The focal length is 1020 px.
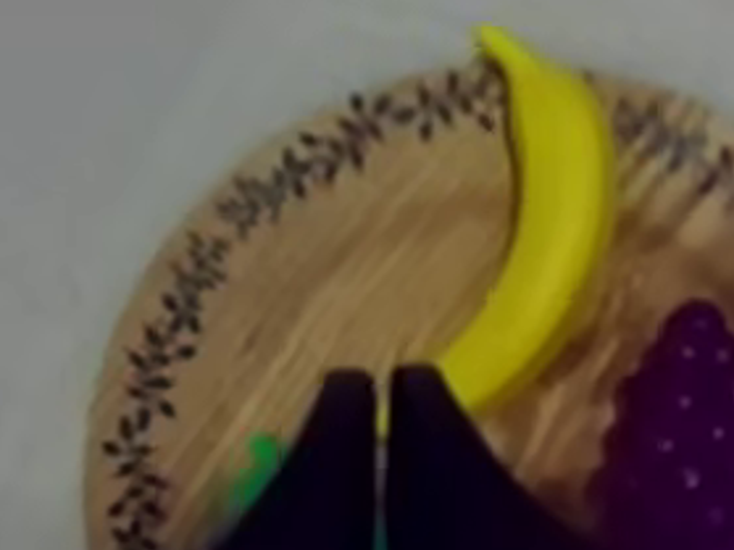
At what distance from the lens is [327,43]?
16.52 inches

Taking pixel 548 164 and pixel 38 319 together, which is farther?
pixel 38 319

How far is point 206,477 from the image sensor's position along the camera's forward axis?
38.2 centimetres

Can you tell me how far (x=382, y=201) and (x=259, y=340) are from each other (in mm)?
72

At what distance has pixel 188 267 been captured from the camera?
400 millimetres

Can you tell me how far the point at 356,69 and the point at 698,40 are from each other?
0.467 feet

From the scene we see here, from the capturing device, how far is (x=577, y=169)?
35.6 centimetres

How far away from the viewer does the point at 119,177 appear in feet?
1.39

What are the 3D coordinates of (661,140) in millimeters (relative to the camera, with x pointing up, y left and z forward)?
(52, -115, 383)

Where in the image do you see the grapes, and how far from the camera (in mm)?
[698,464], 320 mm

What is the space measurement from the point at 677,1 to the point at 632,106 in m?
0.06

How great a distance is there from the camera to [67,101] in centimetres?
43.4

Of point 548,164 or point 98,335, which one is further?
point 98,335

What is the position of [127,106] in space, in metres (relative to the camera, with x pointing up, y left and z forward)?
(0.072, 0.104, 0.430)

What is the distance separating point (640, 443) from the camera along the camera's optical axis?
13.10 inches

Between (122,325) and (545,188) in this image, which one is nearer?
(545,188)

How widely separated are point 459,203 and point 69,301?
0.545ft

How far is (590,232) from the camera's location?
13.91 inches
